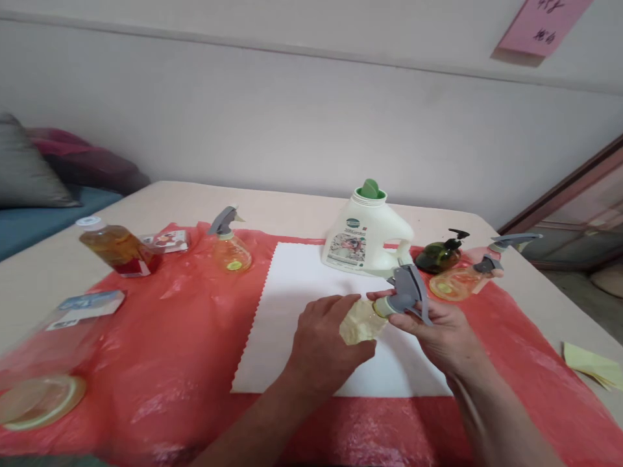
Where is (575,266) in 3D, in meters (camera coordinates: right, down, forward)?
(1.579, 0.261, 1.167)

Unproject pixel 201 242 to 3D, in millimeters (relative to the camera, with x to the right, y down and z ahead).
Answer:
(-275, 30, 525)

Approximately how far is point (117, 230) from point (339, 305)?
16.04 inches

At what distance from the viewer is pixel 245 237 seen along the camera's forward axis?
562 millimetres

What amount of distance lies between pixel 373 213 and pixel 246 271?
32.7cm

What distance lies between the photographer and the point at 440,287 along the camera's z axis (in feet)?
1.533

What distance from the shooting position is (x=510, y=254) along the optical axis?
0.628 metres

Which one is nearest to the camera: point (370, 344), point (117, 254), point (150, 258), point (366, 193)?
point (370, 344)

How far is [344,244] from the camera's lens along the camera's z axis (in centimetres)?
42.3

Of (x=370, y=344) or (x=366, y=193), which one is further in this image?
(x=366, y=193)

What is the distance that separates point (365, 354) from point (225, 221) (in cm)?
33.0

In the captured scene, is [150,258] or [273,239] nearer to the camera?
[150,258]

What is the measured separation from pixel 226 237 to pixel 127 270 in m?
0.223

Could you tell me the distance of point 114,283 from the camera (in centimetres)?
42.6

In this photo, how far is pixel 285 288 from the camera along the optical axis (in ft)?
1.448

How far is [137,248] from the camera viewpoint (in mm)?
398

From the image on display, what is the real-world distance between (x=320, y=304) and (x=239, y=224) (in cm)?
47.0

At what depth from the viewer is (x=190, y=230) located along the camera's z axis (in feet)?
1.818

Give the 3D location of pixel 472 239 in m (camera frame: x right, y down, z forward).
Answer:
(0.543, 0.028, 0.672)

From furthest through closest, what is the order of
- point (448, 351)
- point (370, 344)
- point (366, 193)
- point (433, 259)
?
point (433, 259), point (366, 193), point (370, 344), point (448, 351)

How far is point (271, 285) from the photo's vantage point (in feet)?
1.464

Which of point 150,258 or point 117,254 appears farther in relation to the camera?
point 150,258

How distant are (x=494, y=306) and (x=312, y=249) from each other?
448 mm
